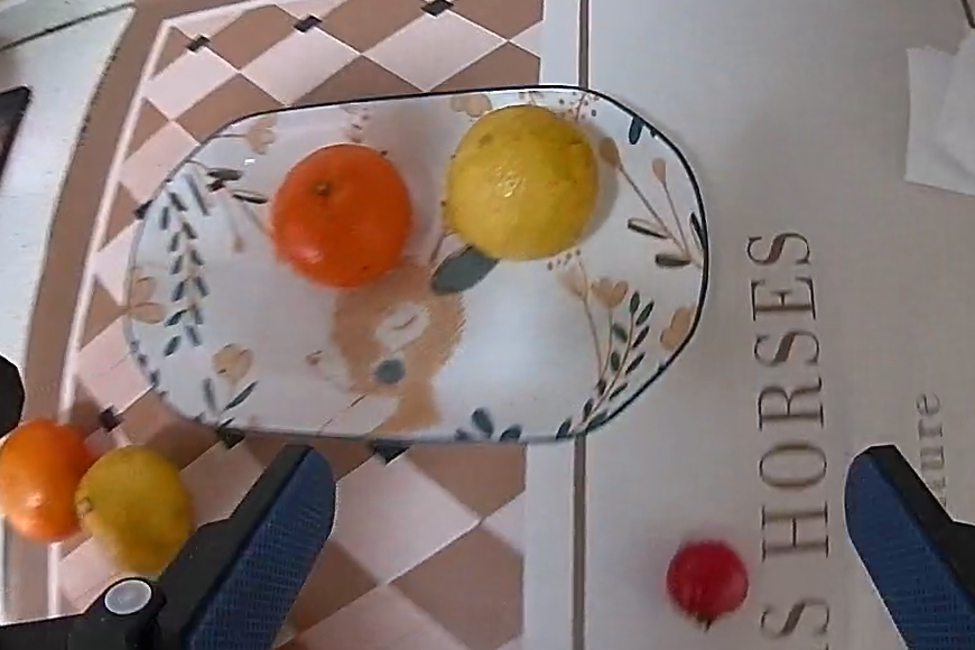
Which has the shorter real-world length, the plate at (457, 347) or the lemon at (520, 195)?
The lemon.
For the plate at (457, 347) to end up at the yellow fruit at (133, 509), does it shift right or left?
Left.
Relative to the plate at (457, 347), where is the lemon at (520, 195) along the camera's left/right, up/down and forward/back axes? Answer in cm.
3.0cm to the right; 6.2cm up; 3.2cm back.
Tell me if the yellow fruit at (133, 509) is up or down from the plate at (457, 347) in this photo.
Down.
